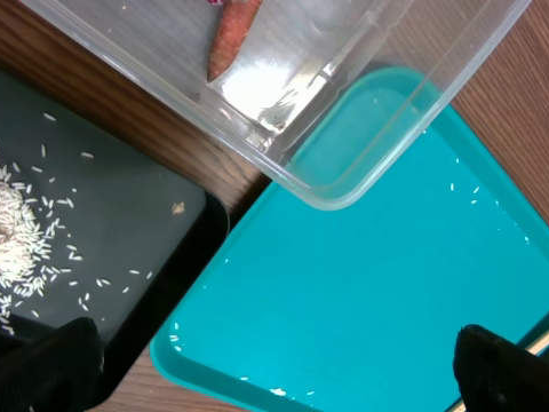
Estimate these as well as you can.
Q1. Give me the depth of the surface at (197,274). Write numbers in words.
A1. Two hundred sixty-three millimetres

Q2. Can you tell how far the surface at (203,62) is from the camera? Write numbers in words.
A2. Two hundred twenty-six millimetres

Q3. What is the Euclidean distance between the surface at (257,197) and the surface at (453,189)? Write numbers in words.
A3. One hundred seventy-three millimetres

Q4. Judging from the image, how far is the surface at (197,274) from the surface at (203,62)? Write numbers in words.
A4. One hundred forty millimetres

